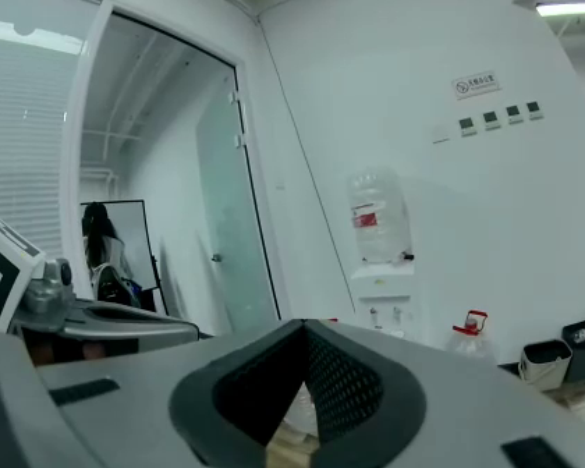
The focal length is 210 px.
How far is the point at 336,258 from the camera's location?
1287 millimetres

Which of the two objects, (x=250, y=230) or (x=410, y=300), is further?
(x=250, y=230)

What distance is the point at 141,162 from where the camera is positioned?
260.6 centimetres

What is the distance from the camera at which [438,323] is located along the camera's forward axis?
3.280 feet

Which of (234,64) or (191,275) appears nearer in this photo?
(234,64)

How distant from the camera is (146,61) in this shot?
1.597m

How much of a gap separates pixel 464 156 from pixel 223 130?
5.076 feet

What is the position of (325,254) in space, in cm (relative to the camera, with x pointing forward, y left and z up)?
(132.4, -20.6, -13.0)

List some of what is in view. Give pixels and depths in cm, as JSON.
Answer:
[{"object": "dispenser", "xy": [376, 282], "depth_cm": 90.2}]

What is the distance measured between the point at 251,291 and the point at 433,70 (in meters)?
1.777

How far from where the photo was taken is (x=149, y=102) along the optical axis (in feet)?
7.110

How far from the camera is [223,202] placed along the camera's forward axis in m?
1.530

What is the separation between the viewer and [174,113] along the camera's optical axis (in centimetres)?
194.8

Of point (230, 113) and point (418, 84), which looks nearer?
point (418, 84)

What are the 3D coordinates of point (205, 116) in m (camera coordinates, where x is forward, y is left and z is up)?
(1.601, 0.774, 1.002)

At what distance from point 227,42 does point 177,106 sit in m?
1.182

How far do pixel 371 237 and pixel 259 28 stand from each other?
6.192 ft

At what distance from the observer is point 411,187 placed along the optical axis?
0.986 m
